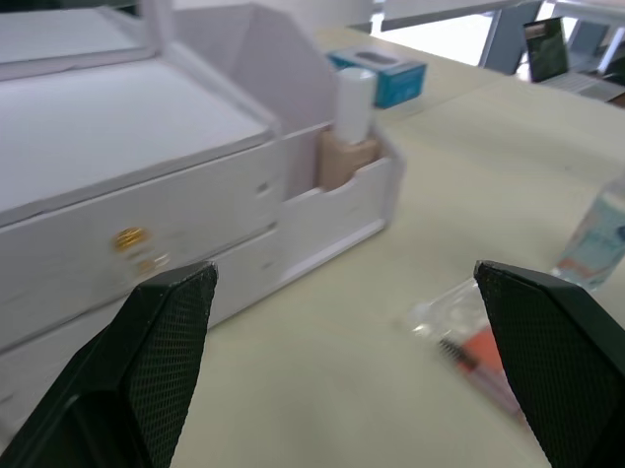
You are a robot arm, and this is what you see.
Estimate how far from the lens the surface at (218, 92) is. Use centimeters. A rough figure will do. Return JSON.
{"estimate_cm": 21}
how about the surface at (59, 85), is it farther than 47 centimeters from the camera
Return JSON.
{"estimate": false}
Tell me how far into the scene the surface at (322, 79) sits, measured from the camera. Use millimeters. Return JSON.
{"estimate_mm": 296}
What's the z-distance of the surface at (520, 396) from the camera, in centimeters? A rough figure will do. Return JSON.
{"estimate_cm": 8}
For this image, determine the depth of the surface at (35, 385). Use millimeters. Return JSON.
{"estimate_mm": 165}
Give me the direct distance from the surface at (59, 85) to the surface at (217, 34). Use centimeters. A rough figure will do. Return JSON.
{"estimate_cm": 14}
